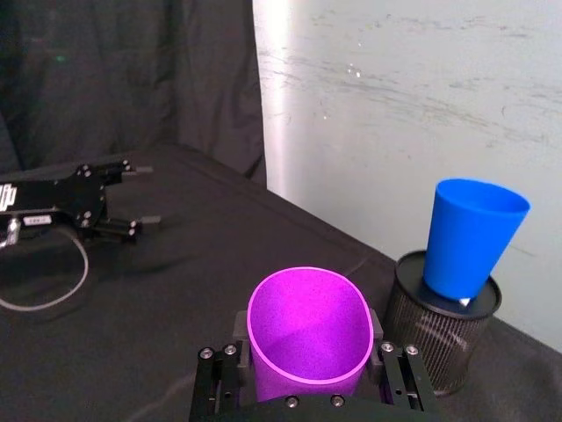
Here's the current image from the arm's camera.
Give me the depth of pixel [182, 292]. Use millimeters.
401 millimeters.
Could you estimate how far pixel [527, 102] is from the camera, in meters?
0.523 meters.
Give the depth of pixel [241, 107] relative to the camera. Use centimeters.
87.8 centimeters.
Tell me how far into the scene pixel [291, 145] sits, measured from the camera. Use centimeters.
98.8 centimeters.
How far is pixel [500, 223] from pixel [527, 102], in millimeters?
413 millimeters.
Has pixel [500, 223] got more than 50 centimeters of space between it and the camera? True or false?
False.
